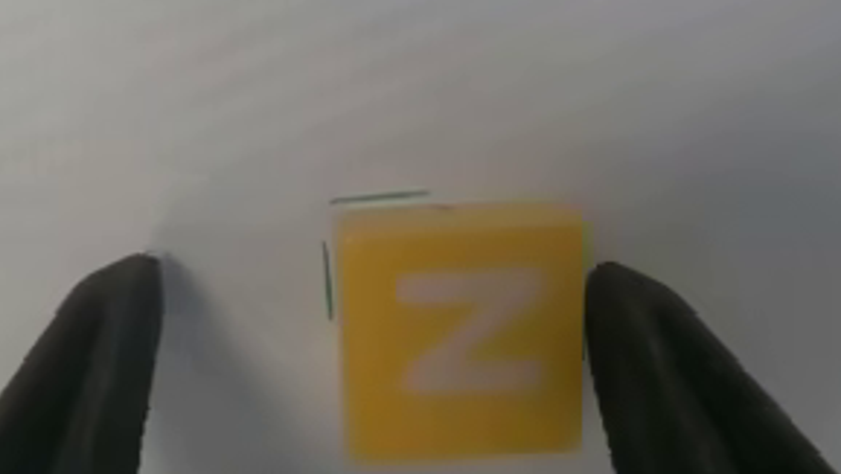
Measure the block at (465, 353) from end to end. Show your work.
True size ~ 3.1 cm
Endpoints: (458, 203), (471, 456)
Size in the image = sqrt((471 - 458)**2 + (456 - 203)**2) = 253 px
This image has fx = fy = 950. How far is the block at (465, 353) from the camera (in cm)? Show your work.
Distance = focal length * true size / size in the image = 950 * 3.1 / 253 = 11.6 cm
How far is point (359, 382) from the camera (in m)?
0.116
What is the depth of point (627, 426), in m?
0.115
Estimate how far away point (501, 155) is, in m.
0.123
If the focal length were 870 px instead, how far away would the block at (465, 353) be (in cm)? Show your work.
Distance = focal length * true size / size in the image = 870 * 3.1 / 253 = 10.7 cm
